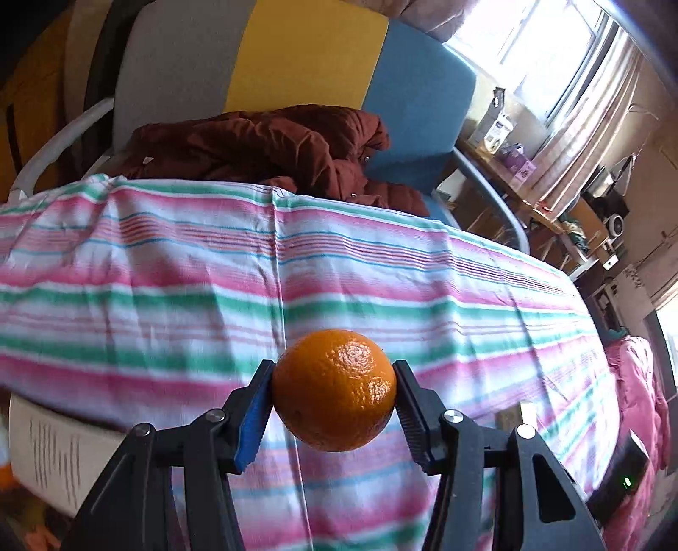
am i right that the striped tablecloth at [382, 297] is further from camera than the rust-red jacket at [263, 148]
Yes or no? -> no
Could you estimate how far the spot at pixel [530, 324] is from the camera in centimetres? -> 31.3 cm
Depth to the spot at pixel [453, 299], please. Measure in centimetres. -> 25.2 cm
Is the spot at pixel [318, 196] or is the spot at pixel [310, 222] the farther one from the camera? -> the spot at pixel [318, 196]
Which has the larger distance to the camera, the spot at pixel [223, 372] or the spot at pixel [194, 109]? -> the spot at pixel [194, 109]
